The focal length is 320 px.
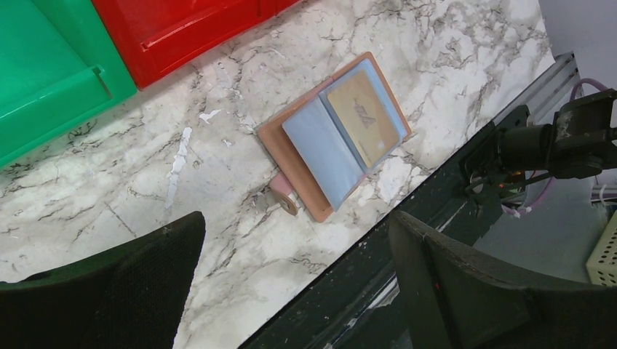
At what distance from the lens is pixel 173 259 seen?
11.3cm

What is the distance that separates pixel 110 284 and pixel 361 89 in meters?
0.28

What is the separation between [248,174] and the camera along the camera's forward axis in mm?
267

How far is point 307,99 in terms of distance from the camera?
296 mm

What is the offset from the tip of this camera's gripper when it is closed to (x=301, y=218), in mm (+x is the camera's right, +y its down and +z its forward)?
(-2, 19, 144)

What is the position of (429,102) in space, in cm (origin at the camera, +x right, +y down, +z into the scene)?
(14.7, -9.5, 39.1)

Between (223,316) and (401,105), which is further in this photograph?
(401,105)

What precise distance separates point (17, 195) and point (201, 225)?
137 millimetres

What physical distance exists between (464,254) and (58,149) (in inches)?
9.34

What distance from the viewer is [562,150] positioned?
0.36 meters

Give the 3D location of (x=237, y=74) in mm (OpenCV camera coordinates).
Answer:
(-62, -87, 263)

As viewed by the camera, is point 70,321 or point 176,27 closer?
point 70,321

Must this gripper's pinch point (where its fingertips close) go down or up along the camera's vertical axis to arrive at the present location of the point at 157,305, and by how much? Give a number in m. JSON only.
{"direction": "down", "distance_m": 0.023}

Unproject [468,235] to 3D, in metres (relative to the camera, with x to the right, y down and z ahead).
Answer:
(0.211, 0.077, 0.422)

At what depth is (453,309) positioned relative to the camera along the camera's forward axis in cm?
8.4

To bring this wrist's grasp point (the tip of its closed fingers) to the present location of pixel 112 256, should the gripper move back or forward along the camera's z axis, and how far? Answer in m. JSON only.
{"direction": "back", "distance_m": 0.060}

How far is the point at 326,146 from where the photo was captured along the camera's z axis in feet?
0.96

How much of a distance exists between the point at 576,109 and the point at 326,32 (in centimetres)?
30.8

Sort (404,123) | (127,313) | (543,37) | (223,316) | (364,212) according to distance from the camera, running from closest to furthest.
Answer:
1. (127,313)
2. (223,316)
3. (364,212)
4. (404,123)
5. (543,37)

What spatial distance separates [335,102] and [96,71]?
0.19m

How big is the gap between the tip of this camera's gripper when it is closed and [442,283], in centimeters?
7.5

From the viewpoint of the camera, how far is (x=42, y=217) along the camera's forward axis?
0.642 feet

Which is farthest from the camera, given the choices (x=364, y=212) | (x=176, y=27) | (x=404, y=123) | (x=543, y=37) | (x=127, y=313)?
(x=543, y=37)

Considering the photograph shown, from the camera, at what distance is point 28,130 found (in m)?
0.16

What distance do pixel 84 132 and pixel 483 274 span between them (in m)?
0.24

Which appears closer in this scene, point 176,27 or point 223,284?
point 176,27

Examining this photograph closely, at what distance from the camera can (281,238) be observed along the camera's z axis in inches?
11.09
